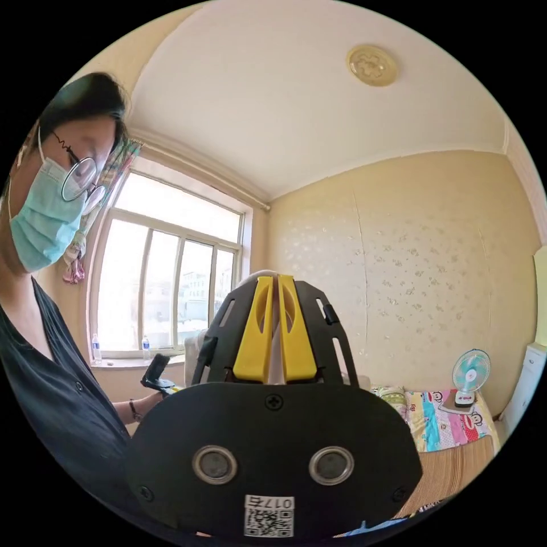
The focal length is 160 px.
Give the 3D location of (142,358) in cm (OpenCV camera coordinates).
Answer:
(-129.2, 80.2, 116.4)

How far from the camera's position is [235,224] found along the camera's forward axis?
2363 millimetres

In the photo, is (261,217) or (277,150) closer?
(277,150)

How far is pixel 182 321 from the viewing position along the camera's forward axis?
1635 mm

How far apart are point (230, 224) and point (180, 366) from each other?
1.99 m

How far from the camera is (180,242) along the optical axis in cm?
167.0

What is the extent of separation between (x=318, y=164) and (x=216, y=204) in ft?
5.02

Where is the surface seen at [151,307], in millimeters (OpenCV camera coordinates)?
(-1264, 314, 1388)

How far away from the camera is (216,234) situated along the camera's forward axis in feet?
6.86

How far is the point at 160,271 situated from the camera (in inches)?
59.11

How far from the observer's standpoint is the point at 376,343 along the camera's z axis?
1321mm

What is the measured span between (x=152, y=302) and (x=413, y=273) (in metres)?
2.67

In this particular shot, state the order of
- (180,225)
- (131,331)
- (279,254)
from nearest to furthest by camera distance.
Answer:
(131,331) < (180,225) < (279,254)

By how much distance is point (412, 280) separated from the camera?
1.18 m

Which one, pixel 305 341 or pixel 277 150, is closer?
pixel 305 341

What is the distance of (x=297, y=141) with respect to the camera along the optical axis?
4.709ft

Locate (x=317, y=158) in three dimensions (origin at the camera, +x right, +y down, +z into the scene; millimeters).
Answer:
(605, -1544, 1658)

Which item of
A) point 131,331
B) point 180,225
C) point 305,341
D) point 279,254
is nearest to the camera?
point 305,341

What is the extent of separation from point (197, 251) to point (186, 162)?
1.10m

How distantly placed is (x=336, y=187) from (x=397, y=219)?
2.980 ft

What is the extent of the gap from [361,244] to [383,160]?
4.009 ft

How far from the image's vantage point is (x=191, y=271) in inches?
70.43

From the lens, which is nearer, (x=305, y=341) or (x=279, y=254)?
(x=305, y=341)
